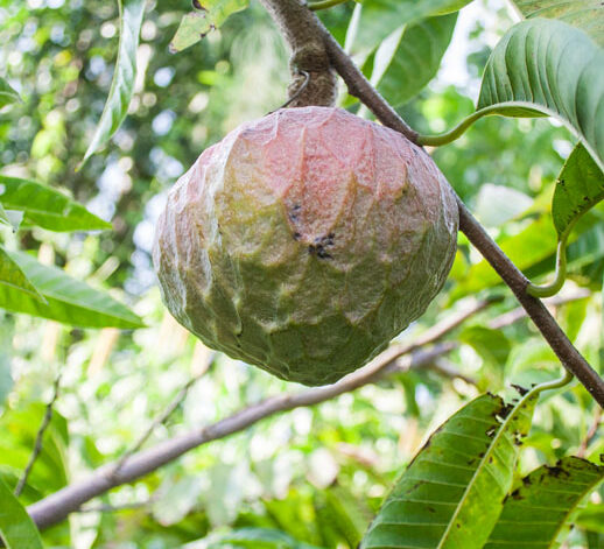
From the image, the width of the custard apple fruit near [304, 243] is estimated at 9.1 centimetres.
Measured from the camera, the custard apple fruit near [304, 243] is 29.1 centimetres away.
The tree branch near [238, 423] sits 52.7 centimetres from the camera.
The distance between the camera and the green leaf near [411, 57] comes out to 41.0 centimetres.
